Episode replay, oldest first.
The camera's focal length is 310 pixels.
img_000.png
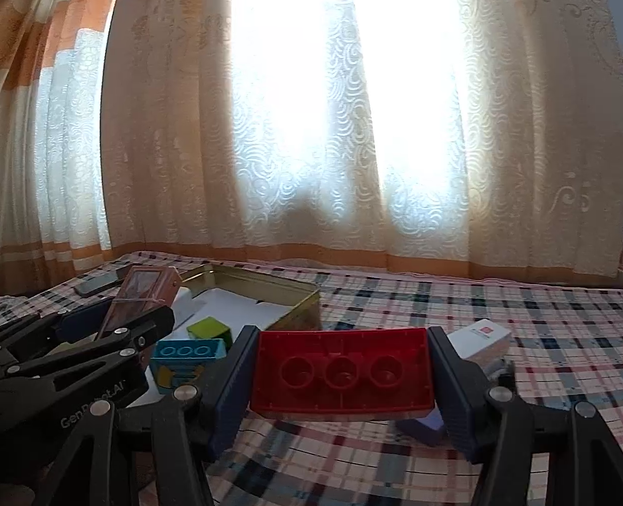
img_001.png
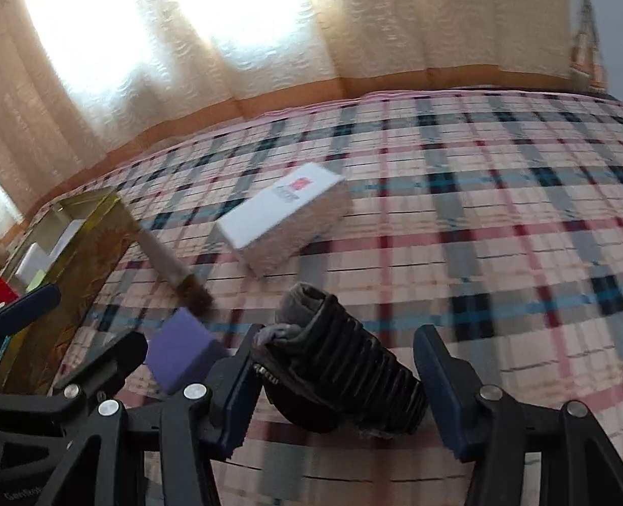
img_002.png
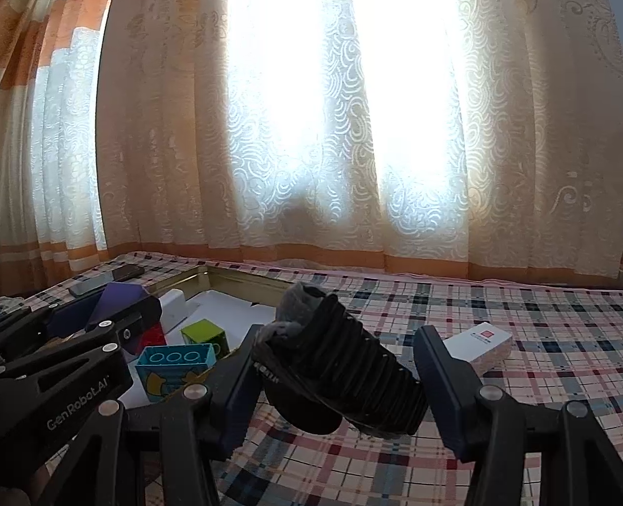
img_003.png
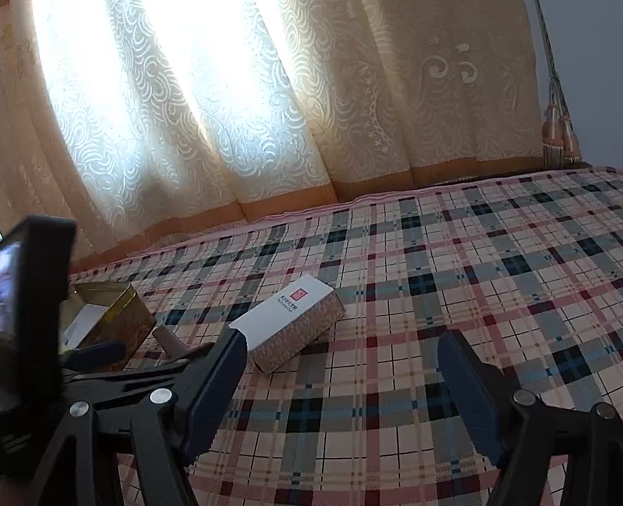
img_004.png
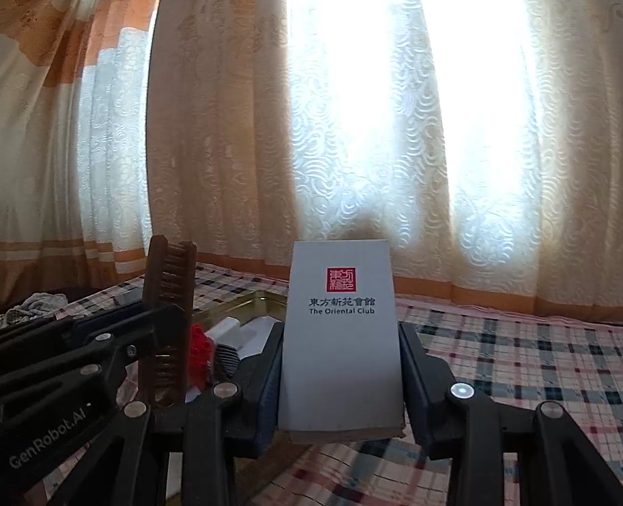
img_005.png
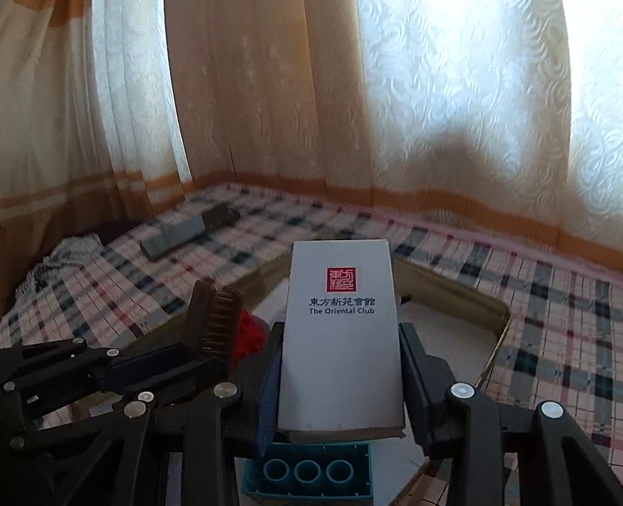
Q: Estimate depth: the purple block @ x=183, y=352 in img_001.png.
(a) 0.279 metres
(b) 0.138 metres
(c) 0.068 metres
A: (b) 0.138 metres
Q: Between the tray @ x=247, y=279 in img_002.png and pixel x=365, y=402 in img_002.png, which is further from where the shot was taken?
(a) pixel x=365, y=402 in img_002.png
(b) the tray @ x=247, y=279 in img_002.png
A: (b) the tray @ x=247, y=279 in img_002.png
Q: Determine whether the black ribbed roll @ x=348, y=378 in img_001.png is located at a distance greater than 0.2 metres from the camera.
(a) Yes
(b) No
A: (b) No
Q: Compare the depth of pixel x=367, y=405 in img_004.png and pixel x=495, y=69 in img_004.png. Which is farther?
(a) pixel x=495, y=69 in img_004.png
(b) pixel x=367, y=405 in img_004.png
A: (a) pixel x=495, y=69 in img_004.png
